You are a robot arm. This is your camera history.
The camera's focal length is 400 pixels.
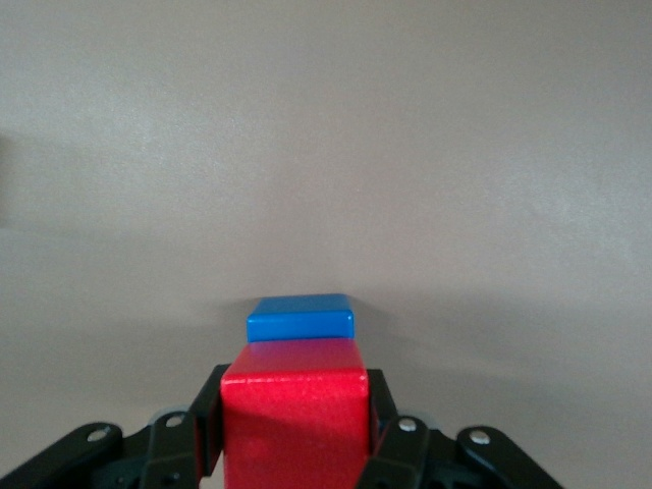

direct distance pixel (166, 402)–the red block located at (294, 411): 13.2 cm
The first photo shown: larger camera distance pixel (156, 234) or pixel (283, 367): pixel (156, 234)
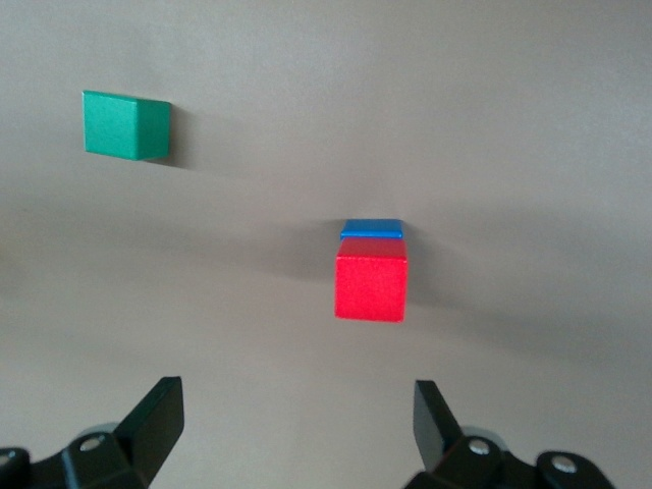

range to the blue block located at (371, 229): 32.3 cm
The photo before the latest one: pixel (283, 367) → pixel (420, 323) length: 11.4 cm
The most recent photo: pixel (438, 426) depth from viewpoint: 11.6 cm
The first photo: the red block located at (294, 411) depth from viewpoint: 13.2 cm
